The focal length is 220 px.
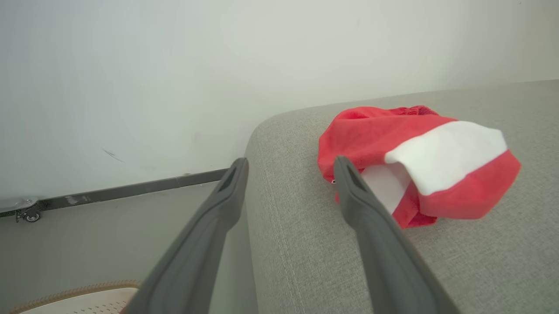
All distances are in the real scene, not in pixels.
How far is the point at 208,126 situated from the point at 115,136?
0.937 feet

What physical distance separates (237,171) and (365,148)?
11.0 centimetres

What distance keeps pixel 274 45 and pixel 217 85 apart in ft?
0.644

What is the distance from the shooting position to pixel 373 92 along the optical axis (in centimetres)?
72.9

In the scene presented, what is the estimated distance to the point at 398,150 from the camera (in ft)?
0.444

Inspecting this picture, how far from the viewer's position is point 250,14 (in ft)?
1.763

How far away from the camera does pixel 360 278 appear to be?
0.608 ft

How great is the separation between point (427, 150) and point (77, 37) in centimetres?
76.0

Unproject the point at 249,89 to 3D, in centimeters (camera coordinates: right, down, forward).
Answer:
(-9.7, -25.7, 65.6)

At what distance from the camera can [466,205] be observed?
0.140 meters

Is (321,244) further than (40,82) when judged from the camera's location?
No

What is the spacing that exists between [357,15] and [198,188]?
2.454 feet

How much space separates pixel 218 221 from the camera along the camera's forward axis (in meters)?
0.077

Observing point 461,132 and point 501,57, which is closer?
point 461,132

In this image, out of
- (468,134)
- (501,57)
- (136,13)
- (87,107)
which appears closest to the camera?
(468,134)

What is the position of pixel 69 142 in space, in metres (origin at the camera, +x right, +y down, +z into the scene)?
(-0.651, -0.097, 0.643)

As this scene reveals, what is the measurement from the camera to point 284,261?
0.742ft

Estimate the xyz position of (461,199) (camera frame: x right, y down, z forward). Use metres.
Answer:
(0.115, 0.016, 0.137)

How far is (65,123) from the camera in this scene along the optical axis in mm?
610

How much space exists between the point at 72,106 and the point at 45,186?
13.36 inches

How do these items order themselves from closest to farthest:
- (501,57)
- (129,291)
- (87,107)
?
1. (129,291)
2. (87,107)
3. (501,57)

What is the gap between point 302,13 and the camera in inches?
21.86

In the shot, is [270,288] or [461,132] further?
[270,288]
